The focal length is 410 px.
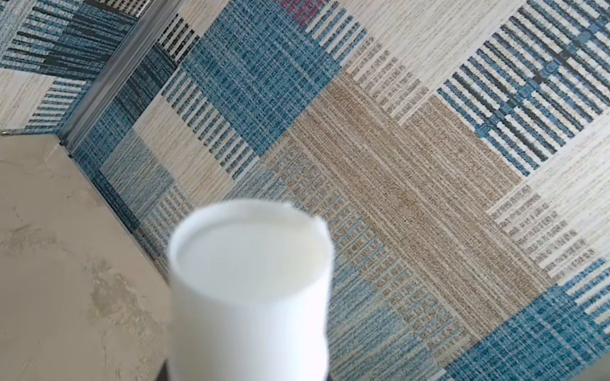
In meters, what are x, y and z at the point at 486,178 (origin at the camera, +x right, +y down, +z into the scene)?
(0.245, -0.020, 0.618)

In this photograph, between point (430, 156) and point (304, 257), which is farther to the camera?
point (430, 156)

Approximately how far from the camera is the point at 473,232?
634 millimetres

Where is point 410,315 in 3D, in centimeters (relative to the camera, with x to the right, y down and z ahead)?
(14.9, 17.0, 67.0)

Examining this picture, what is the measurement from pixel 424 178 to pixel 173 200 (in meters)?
0.42

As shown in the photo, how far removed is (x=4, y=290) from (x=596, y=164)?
29.25 inches

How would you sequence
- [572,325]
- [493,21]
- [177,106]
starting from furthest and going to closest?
[177,106], [572,325], [493,21]

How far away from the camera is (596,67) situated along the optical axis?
57.0 cm

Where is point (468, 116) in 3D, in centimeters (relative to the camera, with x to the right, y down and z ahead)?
(22.2, -10.1, 61.0)

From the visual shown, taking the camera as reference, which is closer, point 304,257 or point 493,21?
point 304,257

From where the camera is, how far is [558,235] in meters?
0.61

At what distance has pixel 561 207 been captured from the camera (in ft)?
1.99

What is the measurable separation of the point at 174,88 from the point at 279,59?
200 mm

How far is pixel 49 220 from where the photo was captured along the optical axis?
560 mm

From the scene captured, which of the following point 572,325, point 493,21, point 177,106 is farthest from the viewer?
point 177,106

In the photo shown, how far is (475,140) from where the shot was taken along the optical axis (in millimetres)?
613

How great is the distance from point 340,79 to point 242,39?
17.6cm

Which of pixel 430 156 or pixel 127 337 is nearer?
pixel 127 337

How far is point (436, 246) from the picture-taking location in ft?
2.12

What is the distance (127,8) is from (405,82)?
0.46m

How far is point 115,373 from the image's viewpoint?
500 millimetres

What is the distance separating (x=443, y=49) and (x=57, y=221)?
0.61 meters

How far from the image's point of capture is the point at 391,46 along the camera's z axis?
0.61m
